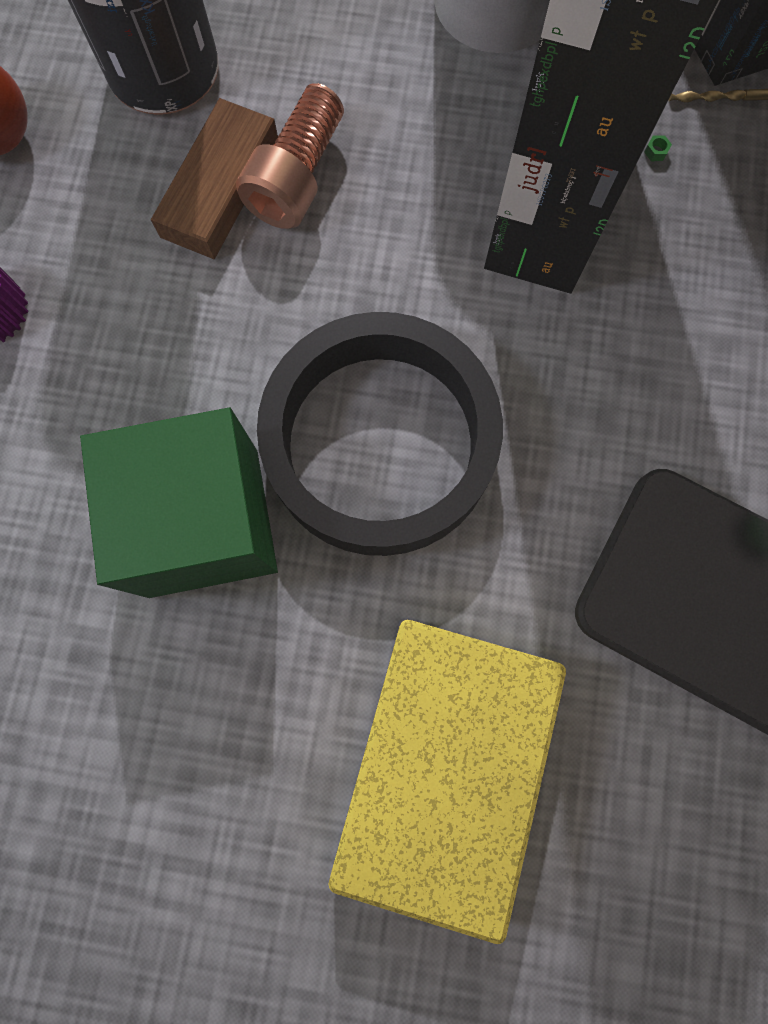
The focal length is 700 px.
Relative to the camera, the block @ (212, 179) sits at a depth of twelve inches.
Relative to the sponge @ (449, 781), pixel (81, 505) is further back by two inches.
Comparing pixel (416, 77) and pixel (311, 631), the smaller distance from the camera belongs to pixel (311, 631).
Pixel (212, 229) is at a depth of twelve inches.
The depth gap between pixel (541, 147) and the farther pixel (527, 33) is four inches.
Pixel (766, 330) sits twelve inches from the camera.
